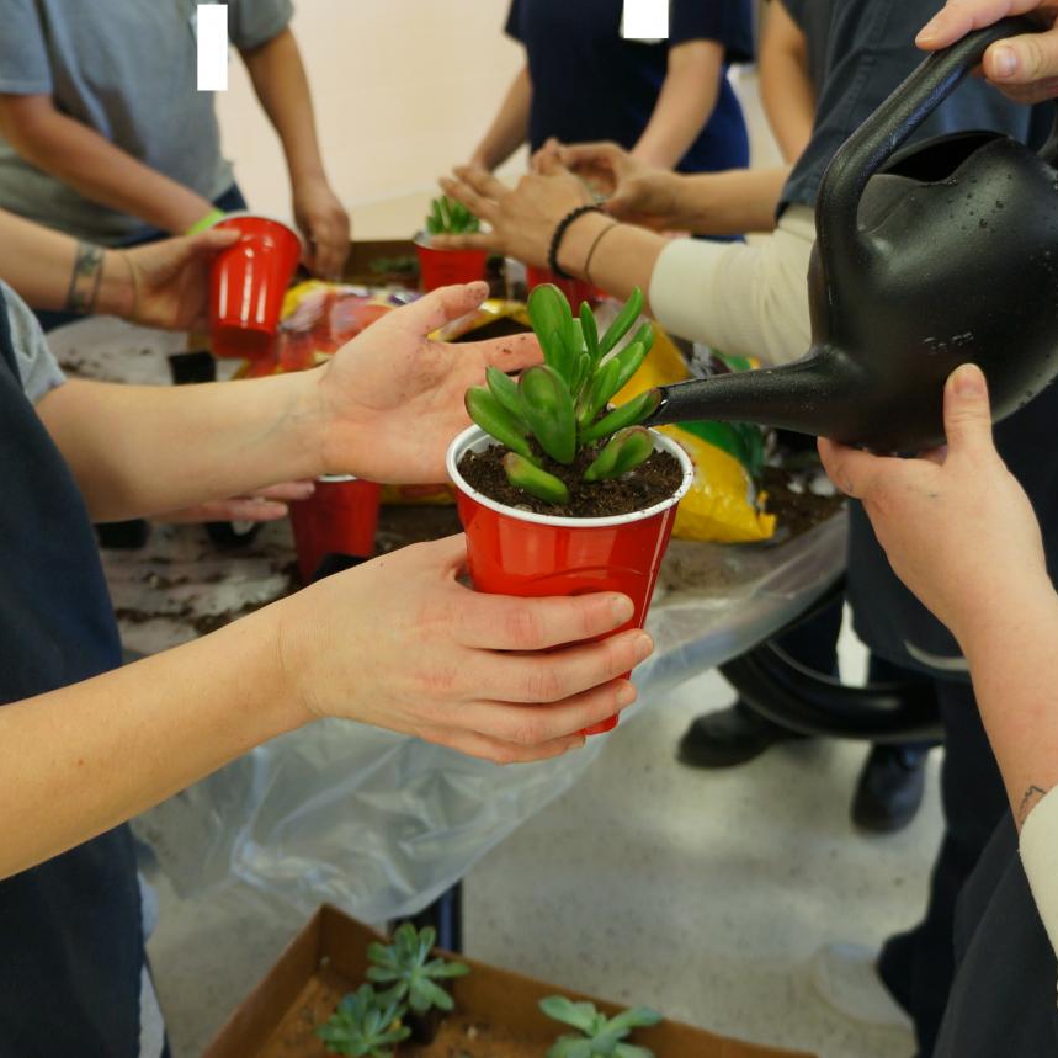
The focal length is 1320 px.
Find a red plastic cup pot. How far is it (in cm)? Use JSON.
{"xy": [565, 545], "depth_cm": 51.5}
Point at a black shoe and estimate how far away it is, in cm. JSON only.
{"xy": [730, 738], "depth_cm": 156.7}
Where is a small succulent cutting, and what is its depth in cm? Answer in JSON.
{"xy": [569, 397], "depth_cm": 53.3}
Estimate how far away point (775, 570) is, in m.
0.930
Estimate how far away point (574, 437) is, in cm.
53.7
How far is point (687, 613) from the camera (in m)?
0.894
